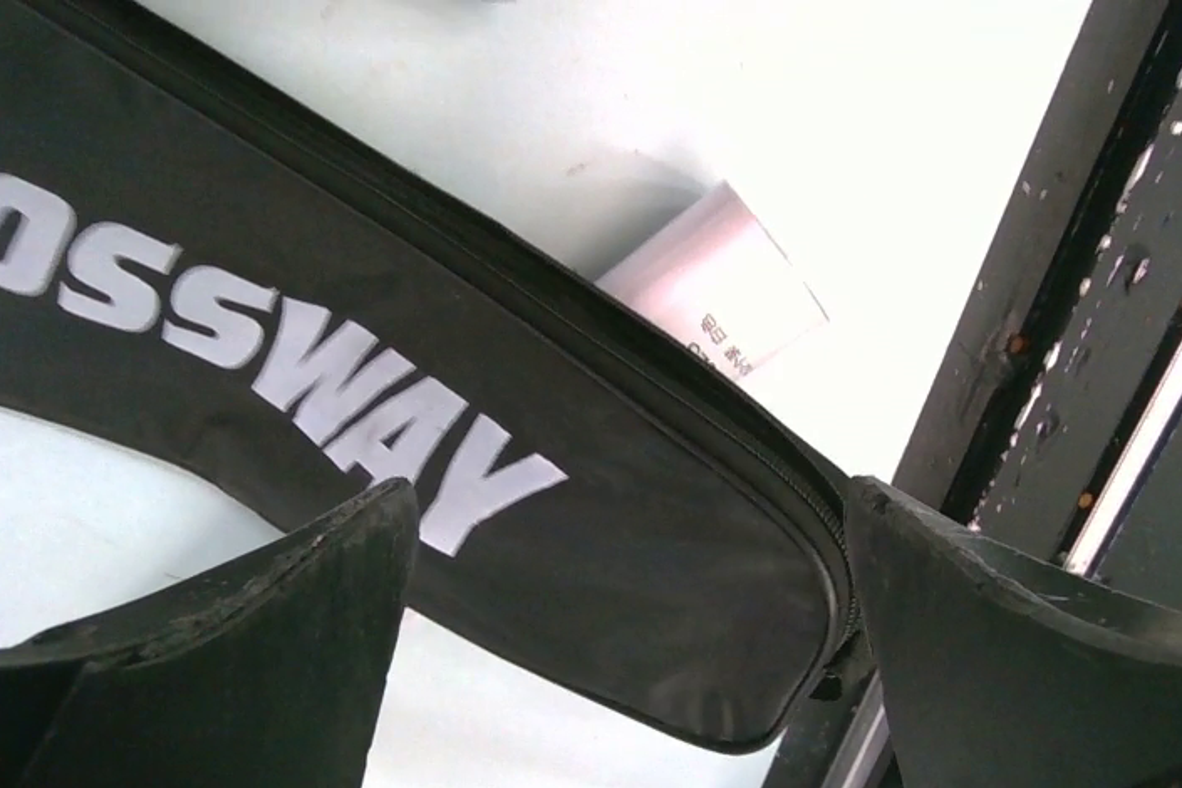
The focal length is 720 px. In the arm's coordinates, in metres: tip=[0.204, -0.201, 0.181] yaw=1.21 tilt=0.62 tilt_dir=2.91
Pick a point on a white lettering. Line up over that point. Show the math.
White lettering: at (0, 197)
Where the gripper would land: (659, 384)
Error right in the picture ≈ -0.272 m
Error up in the picture ≈ 0.062 m
Picture right, in the arm's axes = (cos(yaw), sin(yaw)) = (cos(1.21), sin(1.21)) = (0.353, 0.936)
Picture up, in the arm's axes = (-sin(yaw), cos(yaw)) = (-0.936, 0.353)
Move = error right × picture right + error up × picture up = -0.272 × (0.353, 0.936) + 0.062 × (-0.936, 0.353) = (-0.154, -0.233) m
Target = tip + move = (0.204, -0.201) + (-0.154, -0.233) = (0.050, -0.434) m
Distance to move = √((-0.154)² + (-0.233)²) = 0.279 m
Already lined up (within 0.02 m)? 0.279 ≥ 0.02, so no
